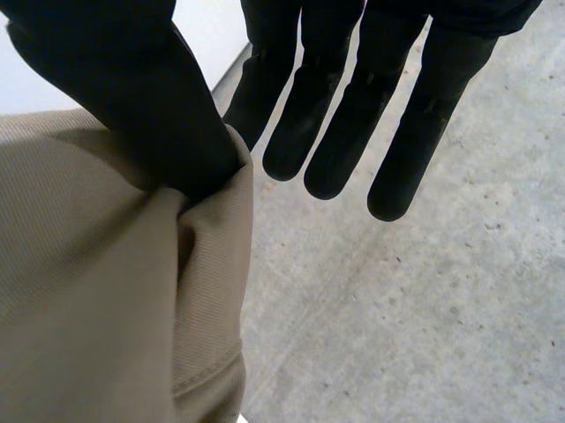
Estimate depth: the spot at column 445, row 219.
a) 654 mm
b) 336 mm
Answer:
a
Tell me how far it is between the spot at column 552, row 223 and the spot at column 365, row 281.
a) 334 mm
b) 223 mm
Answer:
a
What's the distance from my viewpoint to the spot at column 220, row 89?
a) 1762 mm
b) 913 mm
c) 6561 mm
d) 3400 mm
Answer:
b
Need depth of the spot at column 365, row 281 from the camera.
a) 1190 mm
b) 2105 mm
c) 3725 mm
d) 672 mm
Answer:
d
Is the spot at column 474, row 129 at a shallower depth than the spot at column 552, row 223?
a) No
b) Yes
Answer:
a
